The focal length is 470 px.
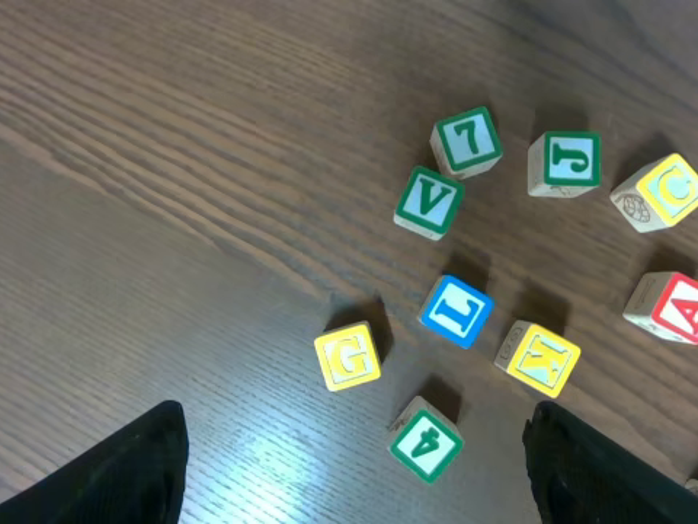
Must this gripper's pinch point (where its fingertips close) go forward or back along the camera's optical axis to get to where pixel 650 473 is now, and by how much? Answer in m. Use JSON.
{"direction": "back", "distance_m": 0.030}

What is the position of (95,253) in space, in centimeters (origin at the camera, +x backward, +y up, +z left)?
(-30.0, 0.5, 16.1)

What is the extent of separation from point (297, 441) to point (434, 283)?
12.6 centimetres

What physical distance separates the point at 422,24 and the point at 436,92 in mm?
45

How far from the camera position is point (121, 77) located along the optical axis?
0.31 m

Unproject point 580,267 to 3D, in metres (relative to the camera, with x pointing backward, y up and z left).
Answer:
(-0.279, -0.003, -0.138)

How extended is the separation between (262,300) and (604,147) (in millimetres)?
227

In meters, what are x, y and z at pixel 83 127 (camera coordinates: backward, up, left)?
(-0.306, 0.087, 0.172)

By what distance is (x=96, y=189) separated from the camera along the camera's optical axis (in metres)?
0.30

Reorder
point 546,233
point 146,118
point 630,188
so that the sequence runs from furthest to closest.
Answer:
point 146,118
point 546,233
point 630,188

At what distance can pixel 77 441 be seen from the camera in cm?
29.3

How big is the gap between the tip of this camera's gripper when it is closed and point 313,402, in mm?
198

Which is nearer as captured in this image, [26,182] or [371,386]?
[371,386]

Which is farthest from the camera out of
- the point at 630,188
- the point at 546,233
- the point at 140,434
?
the point at 546,233

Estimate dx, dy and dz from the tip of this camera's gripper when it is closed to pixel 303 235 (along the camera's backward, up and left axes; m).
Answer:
(-0.196, 0.050, 0.028)

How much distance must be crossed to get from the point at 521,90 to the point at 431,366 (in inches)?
6.94

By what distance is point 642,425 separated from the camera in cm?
27.1

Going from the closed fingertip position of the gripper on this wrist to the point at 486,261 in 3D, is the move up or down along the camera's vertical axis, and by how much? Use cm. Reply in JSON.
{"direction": "up", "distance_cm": 3.4}

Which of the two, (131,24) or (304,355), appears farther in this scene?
(131,24)

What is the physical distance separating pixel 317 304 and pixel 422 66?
161 millimetres

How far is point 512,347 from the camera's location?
0.845ft

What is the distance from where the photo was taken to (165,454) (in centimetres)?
8.7

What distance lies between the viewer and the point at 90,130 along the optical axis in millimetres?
305

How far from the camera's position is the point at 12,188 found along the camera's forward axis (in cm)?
30.7

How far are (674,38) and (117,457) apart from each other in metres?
0.36

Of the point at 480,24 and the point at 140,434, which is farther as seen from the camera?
the point at 480,24

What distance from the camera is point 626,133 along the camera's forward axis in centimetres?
28.2
